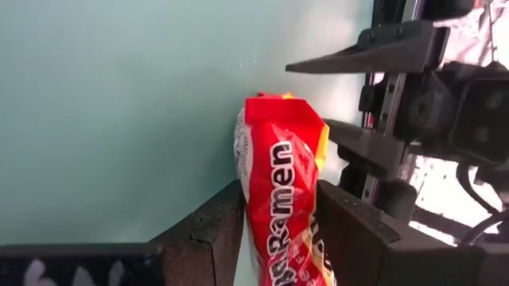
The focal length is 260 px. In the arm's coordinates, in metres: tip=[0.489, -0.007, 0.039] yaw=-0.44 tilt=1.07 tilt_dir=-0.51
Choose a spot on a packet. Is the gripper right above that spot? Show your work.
Packet: at (278, 160)
Where the gripper would land: (205, 168)
Offset right in the picture ≈ -0.013 m (measured parallel to the ground, though from here the point appears right of the landing spot)
Offset up in the picture ≈ 0.021 m
Picture right, in the arm's axes = (cos(yaw), sin(yaw)) = (cos(-0.44), sin(-0.44)) = (0.905, -0.426)
Picture up, in the arm's axes = (-sin(yaw), cos(yaw)) = (0.426, 0.905)
Move = offset right · picture right + offset up · picture up = -0.013 · (0.905, -0.426) + 0.021 · (0.426, 0.905) = (-0.003, 0.025) m
Goal = tip + move = (0.489, -0.007) + (-0.003, 0.025) = (0.486, 0.018) m
Length of the move = √((-0.003)² + 0.025²) = 0.025 m
Lined up (within 0.02 m)? 0.025 ≥ 0.02, so no
